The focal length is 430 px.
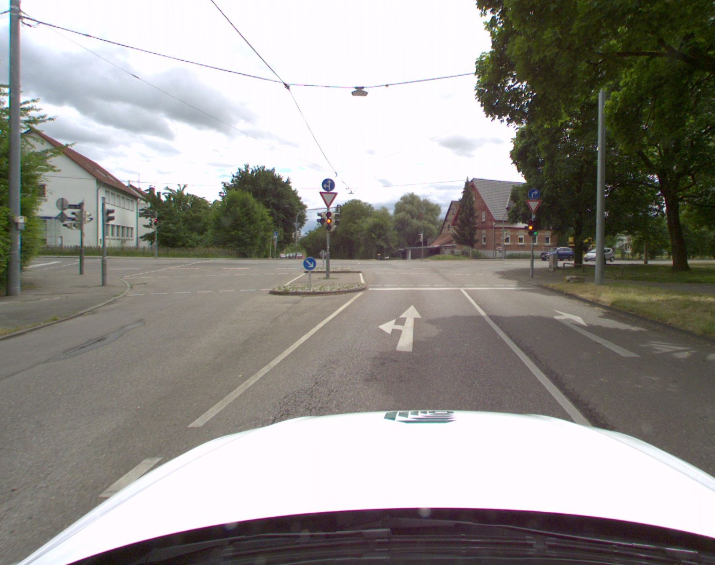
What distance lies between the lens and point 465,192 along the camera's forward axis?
52.2 meters

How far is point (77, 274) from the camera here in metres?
23.3

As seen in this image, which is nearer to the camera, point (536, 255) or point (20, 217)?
point (20, 217)

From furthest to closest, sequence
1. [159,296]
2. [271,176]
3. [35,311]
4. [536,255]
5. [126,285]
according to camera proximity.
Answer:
[271,176] > [536,255] > [126,285] > [159,296] > [35,311]

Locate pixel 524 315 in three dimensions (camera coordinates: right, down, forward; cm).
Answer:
(387, 75, 943)

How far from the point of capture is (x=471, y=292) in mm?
14157

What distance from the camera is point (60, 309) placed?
11418 millimetres

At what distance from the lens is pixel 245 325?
8.83m

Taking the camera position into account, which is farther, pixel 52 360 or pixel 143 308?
pixel 143 308

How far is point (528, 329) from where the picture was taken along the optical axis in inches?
304

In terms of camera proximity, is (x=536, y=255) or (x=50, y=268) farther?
(x=536, y=255)

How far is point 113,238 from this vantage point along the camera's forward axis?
48966mm

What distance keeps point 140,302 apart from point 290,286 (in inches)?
173

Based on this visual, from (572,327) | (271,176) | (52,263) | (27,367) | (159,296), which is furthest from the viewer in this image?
(271,176)

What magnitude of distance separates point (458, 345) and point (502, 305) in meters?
5.13

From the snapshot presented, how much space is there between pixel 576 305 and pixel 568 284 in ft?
14.7

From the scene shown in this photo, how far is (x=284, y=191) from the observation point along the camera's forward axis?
217 ft

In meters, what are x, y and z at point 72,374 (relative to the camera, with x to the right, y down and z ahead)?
(-3.38, 1.07, 5.79)

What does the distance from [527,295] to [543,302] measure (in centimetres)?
179

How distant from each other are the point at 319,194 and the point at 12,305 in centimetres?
1061

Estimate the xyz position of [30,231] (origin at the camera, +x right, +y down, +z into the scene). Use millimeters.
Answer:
(-11069, -1816, 16267)

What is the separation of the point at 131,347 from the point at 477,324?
19.4ft

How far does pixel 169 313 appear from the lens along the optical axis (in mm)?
10695
